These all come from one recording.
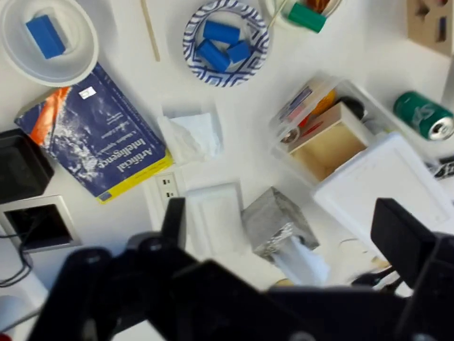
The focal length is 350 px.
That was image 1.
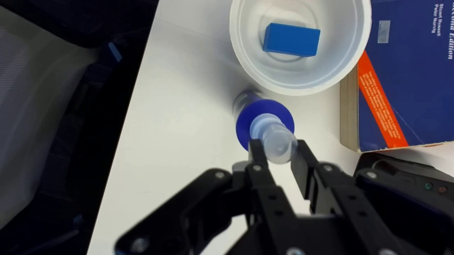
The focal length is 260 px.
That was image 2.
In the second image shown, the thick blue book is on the right.
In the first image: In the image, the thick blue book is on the left.
